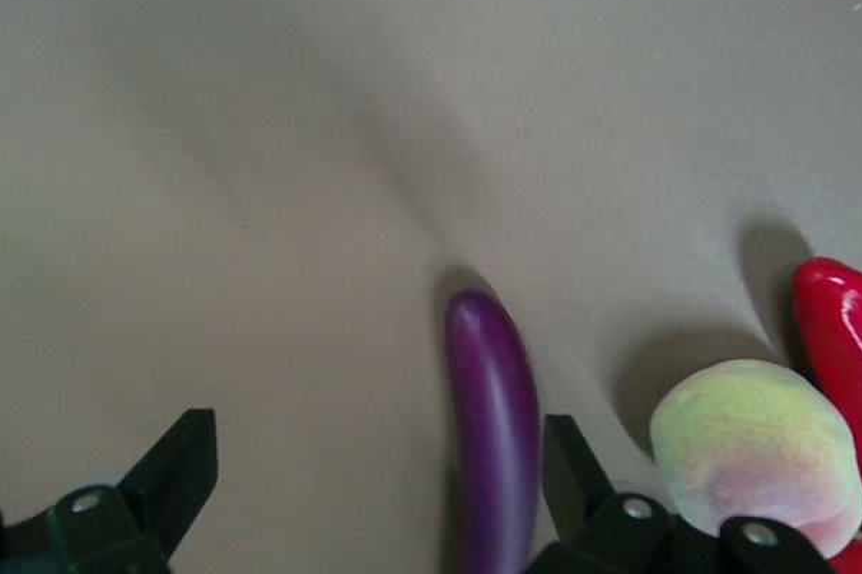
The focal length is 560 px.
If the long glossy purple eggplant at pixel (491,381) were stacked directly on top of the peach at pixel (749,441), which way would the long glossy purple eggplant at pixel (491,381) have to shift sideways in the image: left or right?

right

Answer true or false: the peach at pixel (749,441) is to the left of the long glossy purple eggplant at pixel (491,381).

false

